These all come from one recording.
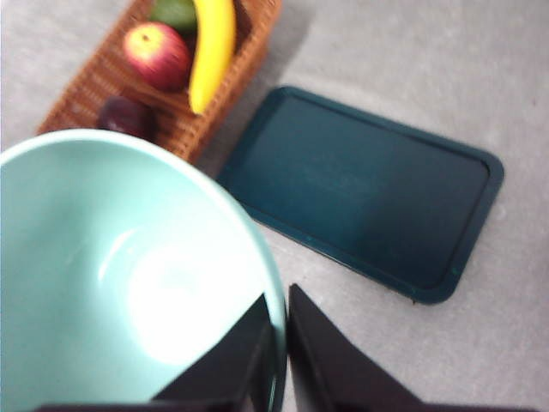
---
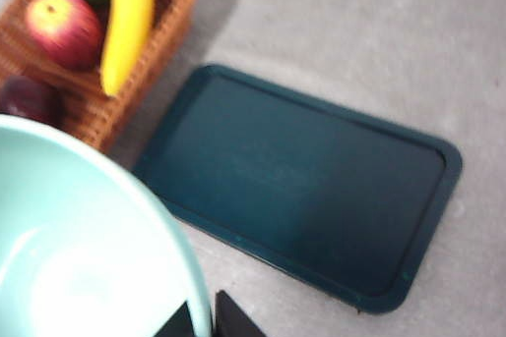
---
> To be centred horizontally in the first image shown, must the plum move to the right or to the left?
right
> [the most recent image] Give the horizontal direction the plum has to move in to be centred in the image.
right
